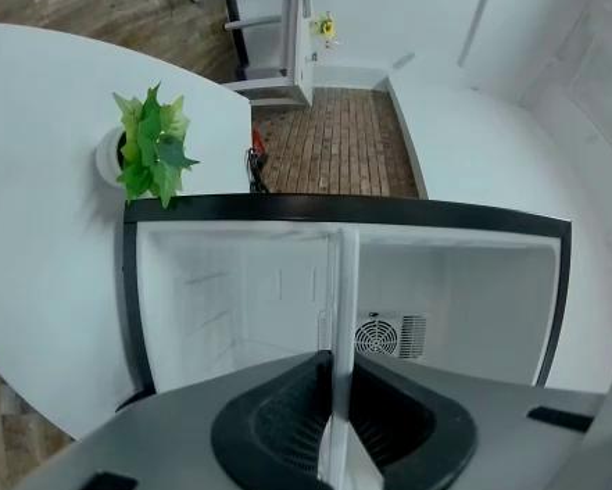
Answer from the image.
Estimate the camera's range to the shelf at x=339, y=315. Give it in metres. Somewhere near 0.088 metres.
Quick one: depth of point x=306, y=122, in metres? I'd say 1.402 metres.
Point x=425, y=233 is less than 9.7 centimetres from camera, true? no
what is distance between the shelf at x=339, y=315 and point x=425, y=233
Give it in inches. My estimate is 3.9 inches.
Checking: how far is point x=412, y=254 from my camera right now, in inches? Close to 13.3 inches.
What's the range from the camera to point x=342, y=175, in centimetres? I'd say 114.5 centimetres.
